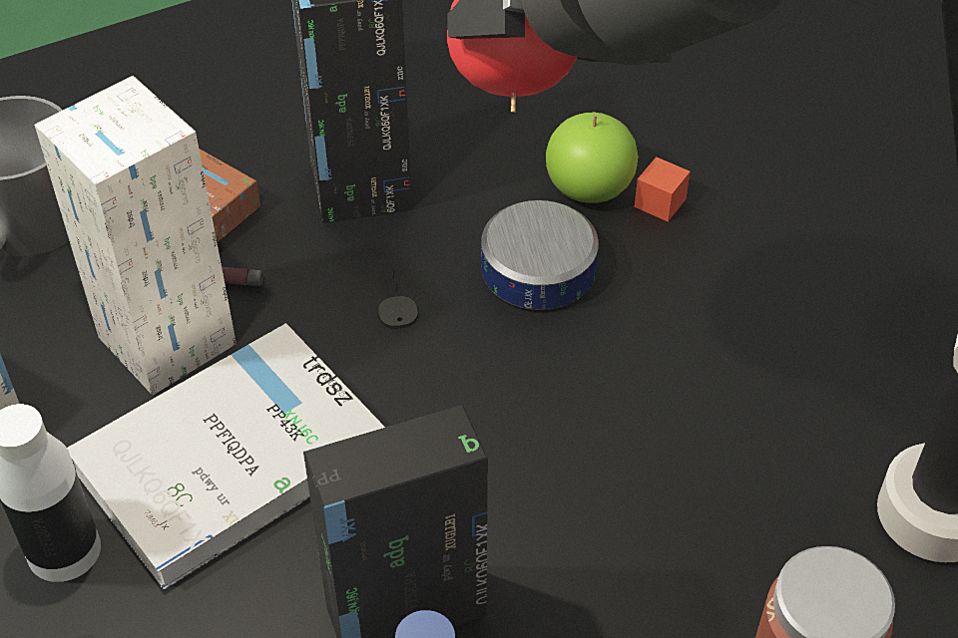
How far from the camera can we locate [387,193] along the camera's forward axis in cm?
111.2

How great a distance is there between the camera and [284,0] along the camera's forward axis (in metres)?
1.30

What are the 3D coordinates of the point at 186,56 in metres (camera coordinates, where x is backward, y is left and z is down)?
(-1.252, 0.250, -0.224)

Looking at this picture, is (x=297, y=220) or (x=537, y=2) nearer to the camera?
(x=537, y=2)

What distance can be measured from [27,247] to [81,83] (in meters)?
0.20

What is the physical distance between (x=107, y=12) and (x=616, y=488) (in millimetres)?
1950

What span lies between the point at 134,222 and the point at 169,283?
0.07 m

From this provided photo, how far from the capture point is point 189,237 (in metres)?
0.94

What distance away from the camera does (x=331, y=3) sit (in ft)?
3.19

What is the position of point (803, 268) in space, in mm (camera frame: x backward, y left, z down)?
(-1091, -241, -37)

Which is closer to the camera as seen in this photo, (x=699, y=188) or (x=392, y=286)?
(x=392, y=286)

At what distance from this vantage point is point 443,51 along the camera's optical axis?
4.124 feet

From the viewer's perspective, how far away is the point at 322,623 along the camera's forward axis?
2.941 ft

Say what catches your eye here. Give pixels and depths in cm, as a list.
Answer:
- box [140,230]: 90.7 cm
- key [396,305]: 106.2 cm

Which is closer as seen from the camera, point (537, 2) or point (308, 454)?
point (537, 2)

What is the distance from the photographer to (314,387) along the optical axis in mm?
989

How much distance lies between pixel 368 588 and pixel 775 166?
52.5 cm

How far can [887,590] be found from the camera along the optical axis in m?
0.77
